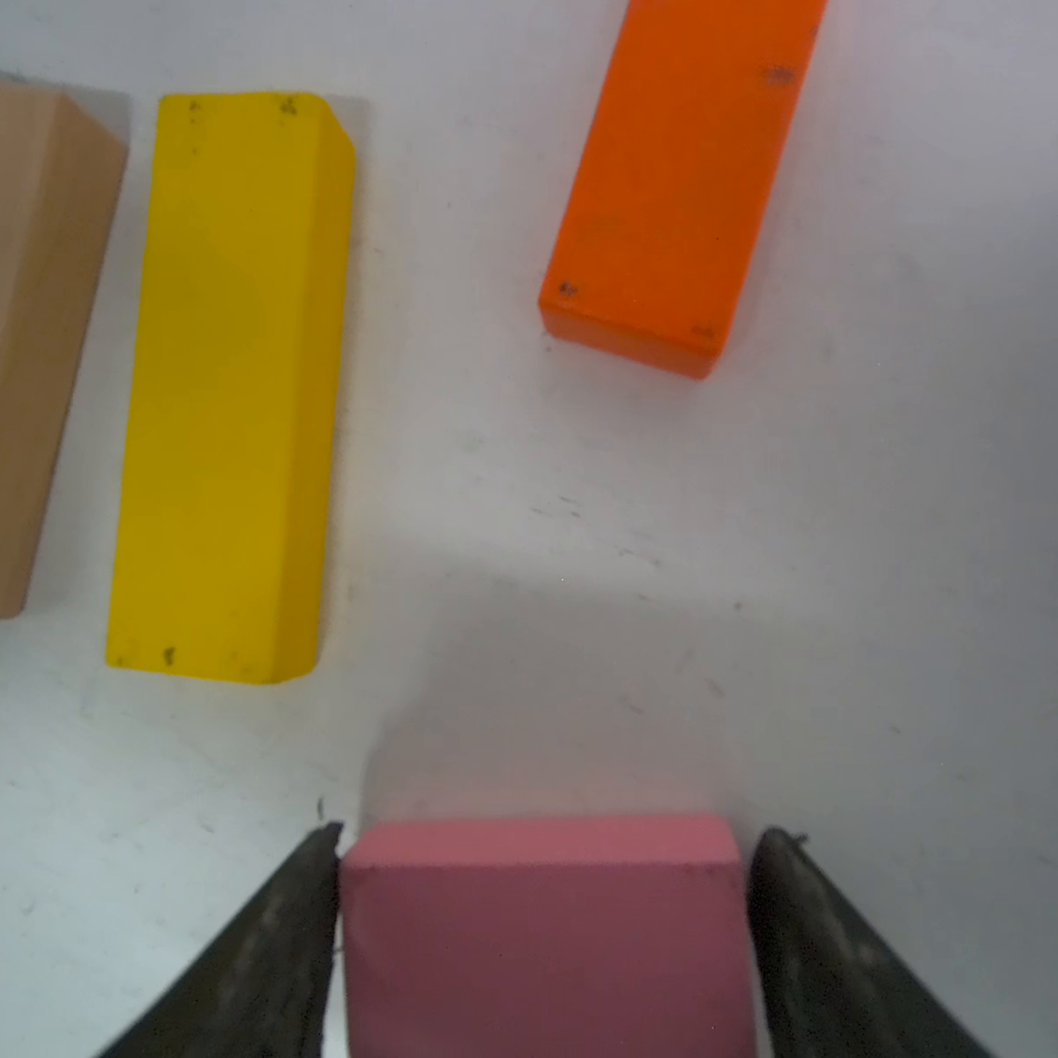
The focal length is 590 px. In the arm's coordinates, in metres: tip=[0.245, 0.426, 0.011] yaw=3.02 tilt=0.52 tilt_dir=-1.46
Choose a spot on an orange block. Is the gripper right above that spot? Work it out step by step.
Orange block: pixel (707, 60)
Going straight down, the gripper lands at: (558, 869)
Offset right in the image ≈ 0.023 m
Offset up in the image ≈ 0.113 m
Image right, in the arm's axes = (cos(yaw), sin(yaw)) = (cos(3.02), sin(3.02)) = (-0.993, 0.121)
Image up, in the arm's axes = (-sin(yaw), cos(yaw)) = (-0.121, -0.993)
Move = offset right × image right + offset up × image up = 0.023 × (-0.993, 0.121) + 0.113 × (-0.121, -0.993) = (-0.037, -0.109) m
New position = tip + move = (0.245, 0.426) + (-0.037, -0.109) = (0.208, 0.317) m
Distance to move = √((-0.037)² + (-0.109)²) = 0.115 m
Lined up (within 0.02 m)? 0.115 ≥ 0.02, so no
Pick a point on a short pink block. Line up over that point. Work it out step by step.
Short pink block: pixel (537, 938)
Going straight down, the gripper lands at: (558, 869)
Offset right in the image ≈ -0.002 m
Offset up in the image ≈ -0.002 m
Image right, in the arm's axes = (cos(yaw), sin(yaw)) = (cos(3.02), sin(3.02)) = (-0.993, 0.121)
Image up, in the arm's axes = (-sin(yaw), cos(yaw)) = (-0.121, -0.993)
Move = offset right × image right + offset up × image up = -0.002 × (-0.993, 0.121) + (-0.002) × (-0.121, -0.993) = (0.002, 0.002) m
New position = tip + move = (0.245, 0.426) + (0.002, 0.002) = (0.247, 0.428) m
Distance to move = √(0.002² + 0.002²) = 0.003 m
Lined up before moving (within 0.02 m)? 0.003 < 0.02, so yes
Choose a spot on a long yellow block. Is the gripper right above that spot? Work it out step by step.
Long yellow block: pixel (249, 222)
Going straight down, the gripper lands at: (558, 869)
Offset right in the image ≈ -0.048 m
Offset up in the image ≈ 0.095 m
Image right, in the arm's axes = (cos(yaw), sin(yaw)) = (cos(3.02), sin(3.02)) = (-0.993, 0.121)
Image up, in the arm's axes = (-sin(yaw), cos(yaw)) = (-0.121, -0.993)
Move = offset right × image right + offset up × image up = -0.048 × (-0.993, 0.121) + 0.095 × (-0.121, -0.993) = (0.036, -0.100) m
New position = tip + move = (0.245, 0.426) + (0.036, -0.100) = (0.281, 0.326) m
Distance to move = √(0.036² + (-0.100)²) = 0.106 m
Lined up (within 0.02 m)? 0.106 ≥ 0.02, so no
